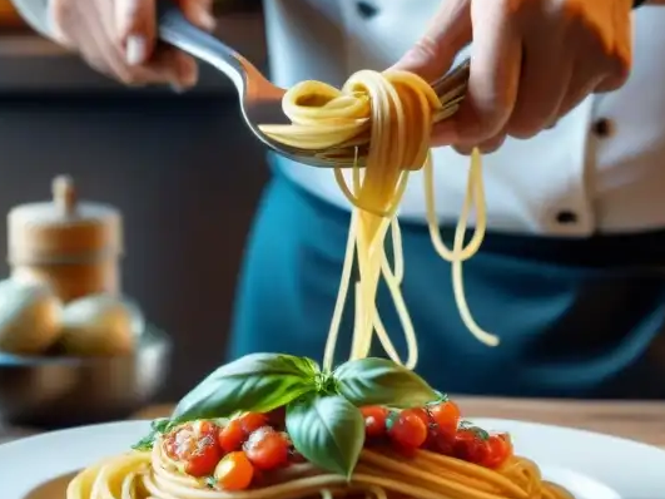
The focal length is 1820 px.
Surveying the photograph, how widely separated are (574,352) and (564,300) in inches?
2.4

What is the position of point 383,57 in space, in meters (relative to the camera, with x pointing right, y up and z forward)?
(0.05, 0.19, 1.81)

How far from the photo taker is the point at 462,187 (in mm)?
1724

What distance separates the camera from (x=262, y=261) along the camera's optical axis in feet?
6.43

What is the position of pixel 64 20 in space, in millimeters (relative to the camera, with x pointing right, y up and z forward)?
(-243, 207, 1634)

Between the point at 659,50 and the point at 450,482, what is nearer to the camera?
the point at 450,482

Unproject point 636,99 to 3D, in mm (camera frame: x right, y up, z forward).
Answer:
(285, 140, 1707)

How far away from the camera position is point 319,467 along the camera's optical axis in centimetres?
108

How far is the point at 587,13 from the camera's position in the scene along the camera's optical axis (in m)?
1.18

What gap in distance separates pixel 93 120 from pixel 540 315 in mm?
1506

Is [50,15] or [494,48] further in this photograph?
[50,15]

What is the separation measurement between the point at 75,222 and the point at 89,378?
199 millimetres

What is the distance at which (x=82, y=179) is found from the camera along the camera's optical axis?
10.3ft

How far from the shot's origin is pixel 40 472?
1201 mm

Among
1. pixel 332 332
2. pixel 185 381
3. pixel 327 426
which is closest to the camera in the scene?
pixel 327 426

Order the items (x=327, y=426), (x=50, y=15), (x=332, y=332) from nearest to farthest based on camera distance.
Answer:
1. (x=327, y=426)
2. (x=332, y=332)
3. (x=50, y=15)

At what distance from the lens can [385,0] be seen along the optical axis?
1768mm

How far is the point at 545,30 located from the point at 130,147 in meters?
2.01

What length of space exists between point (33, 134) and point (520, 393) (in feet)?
4.97

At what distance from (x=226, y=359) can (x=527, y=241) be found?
1.53 meters

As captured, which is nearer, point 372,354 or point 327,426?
point 327,426

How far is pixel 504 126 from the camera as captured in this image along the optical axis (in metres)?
1.19

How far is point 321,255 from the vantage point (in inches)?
73.5
